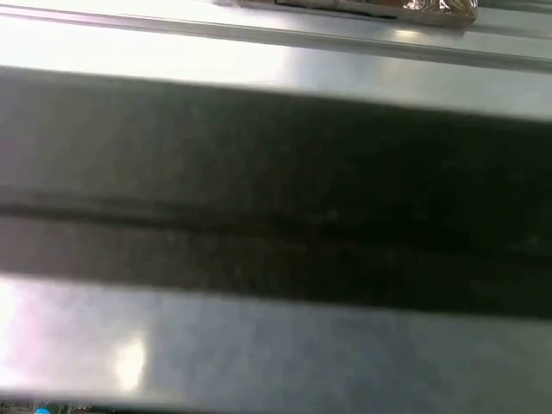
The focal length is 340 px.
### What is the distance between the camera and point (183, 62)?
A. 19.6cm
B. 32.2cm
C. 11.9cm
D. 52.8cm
A

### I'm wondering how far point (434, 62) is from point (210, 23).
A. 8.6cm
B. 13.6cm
B

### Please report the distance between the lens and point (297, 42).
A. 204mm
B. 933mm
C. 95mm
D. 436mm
A

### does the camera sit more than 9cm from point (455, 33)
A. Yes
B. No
A

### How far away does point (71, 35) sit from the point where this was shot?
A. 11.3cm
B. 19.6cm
B

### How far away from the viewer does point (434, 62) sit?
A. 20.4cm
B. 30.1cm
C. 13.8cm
A

